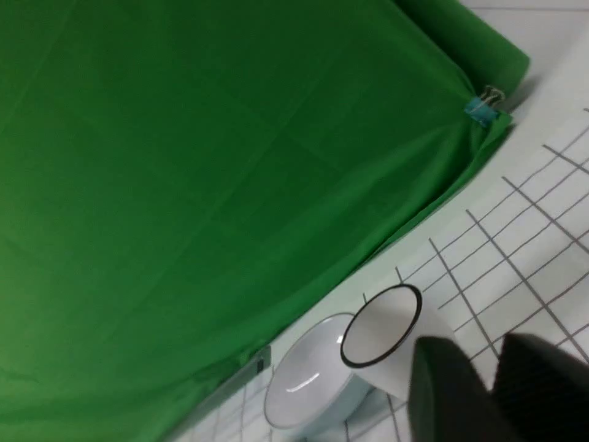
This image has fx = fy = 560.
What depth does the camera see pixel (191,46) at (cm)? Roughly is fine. The camera is 60 cm from pixel (191,46).
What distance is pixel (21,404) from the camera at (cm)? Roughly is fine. Around 78 cm.
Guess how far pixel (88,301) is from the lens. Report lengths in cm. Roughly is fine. Maybe 72 cm.
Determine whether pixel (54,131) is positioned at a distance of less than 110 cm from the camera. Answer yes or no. Yes
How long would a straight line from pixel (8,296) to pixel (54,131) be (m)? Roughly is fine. Best guess: 0.24 m.
